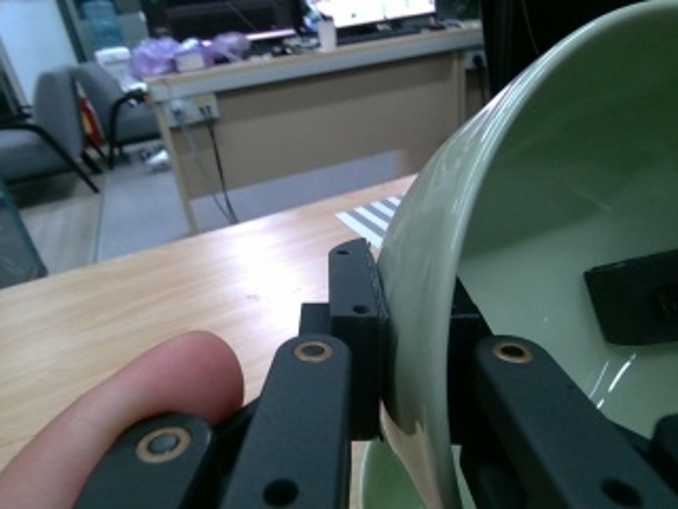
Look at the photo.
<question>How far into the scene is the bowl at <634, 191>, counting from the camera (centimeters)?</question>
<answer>14.6 cm</answer>
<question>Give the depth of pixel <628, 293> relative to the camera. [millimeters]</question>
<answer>119 mm</answer>
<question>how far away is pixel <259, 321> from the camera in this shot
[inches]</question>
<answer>14.7 in</answer>
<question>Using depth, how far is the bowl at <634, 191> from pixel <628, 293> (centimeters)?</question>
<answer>4.5 cm</answer>
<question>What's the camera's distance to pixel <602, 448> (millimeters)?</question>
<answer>52 mm</answer>
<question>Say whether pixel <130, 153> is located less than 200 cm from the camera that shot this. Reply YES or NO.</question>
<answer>NO</answer>
